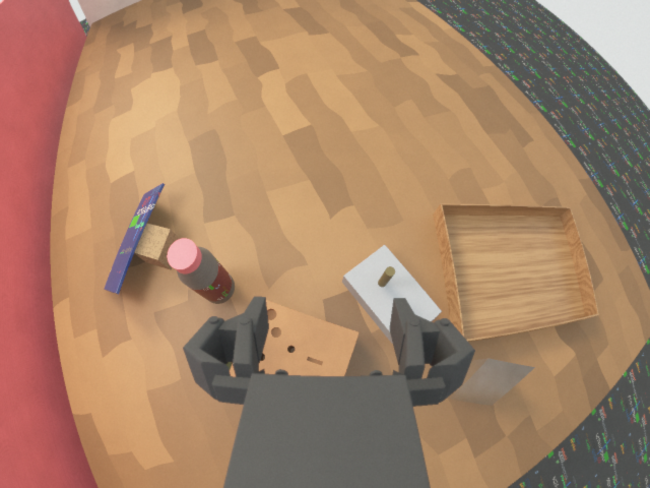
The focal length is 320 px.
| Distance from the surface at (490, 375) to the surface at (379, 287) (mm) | 160 mm |
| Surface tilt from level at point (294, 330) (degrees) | 0 degrees |
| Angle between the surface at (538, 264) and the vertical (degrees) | 90 degrees |
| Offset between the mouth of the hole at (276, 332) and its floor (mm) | 6 mm |
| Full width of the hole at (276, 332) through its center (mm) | 11 mm |
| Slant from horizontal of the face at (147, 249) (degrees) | 1 degree |
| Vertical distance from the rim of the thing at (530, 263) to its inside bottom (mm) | 29 mm |
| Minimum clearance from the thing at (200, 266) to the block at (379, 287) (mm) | 131 mm |
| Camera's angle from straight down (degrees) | 22 degrees |
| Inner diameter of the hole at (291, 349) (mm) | 8 mm |
